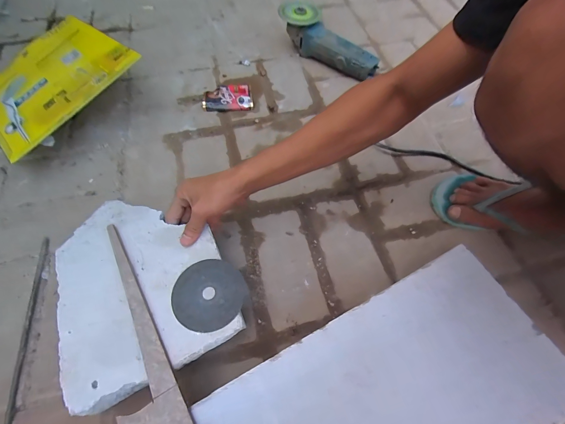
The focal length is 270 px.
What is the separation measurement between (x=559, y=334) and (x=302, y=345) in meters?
0.378

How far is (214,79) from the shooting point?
2.097 ft

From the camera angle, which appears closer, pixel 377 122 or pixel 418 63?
pixel 418 63

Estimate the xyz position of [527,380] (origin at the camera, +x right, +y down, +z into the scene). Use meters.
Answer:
(0.268, 0.184, 0.297)

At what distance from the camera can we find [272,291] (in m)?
0.416

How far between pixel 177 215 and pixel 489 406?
0.430 metres

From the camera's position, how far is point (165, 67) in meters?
0.656

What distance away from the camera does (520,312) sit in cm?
32.9

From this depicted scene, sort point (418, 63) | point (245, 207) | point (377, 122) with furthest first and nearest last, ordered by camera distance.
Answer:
point (245, 207)
point (377, 122)
point (418, 63)

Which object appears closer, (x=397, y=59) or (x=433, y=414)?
(x=433, y=414)

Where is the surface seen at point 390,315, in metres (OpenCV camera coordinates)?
(0.130, 0.124, 0.328)

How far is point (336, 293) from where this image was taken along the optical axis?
1.367 ft

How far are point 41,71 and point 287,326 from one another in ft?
2.353

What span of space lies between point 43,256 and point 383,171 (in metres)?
0.596

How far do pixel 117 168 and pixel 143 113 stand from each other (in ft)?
0.498

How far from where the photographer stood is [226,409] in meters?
0.282

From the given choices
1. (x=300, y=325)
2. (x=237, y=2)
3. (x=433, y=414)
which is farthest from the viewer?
(x=237, y=2)

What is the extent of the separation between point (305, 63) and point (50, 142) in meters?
0.559

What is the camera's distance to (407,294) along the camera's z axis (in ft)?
1.115

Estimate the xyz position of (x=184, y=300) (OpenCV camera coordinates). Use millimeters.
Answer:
(-121, 109, 335)

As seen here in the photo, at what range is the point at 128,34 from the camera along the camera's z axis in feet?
2.380

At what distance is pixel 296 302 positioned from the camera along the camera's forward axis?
0.409 m

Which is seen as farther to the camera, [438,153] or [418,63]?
[438,153]
